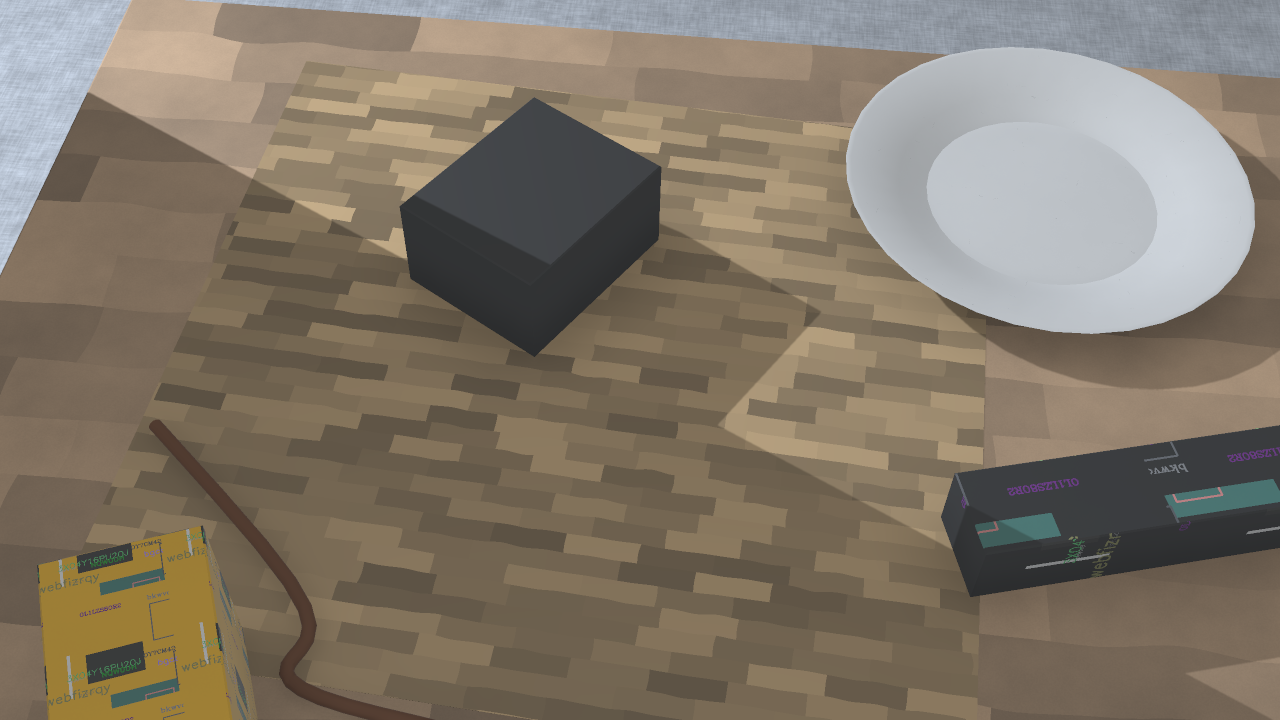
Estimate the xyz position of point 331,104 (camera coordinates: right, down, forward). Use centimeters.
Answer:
(-19.0, -15.7, 92.7)

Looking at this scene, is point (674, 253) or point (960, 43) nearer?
point (674, 253)

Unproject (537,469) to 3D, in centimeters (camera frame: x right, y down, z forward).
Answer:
(-5.2, 5.5, 76.0)

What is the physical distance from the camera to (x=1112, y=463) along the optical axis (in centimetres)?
71.9

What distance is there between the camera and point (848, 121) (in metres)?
0.925

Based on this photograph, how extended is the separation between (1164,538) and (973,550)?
0.091 metres

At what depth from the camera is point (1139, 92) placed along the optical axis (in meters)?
0.919

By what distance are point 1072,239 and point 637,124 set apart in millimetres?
266

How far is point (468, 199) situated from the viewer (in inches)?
31.32

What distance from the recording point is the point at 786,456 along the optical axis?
2.517 ft

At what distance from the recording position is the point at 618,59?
37.72 inches

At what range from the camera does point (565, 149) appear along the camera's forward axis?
821 mm

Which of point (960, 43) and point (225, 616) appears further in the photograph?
point (960, 43)

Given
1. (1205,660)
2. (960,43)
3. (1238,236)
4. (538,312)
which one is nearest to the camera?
(1205,660)

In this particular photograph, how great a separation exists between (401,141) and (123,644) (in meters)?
0.401

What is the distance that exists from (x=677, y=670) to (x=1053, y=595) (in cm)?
18.5

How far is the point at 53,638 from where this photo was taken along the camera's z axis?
0.595 metres
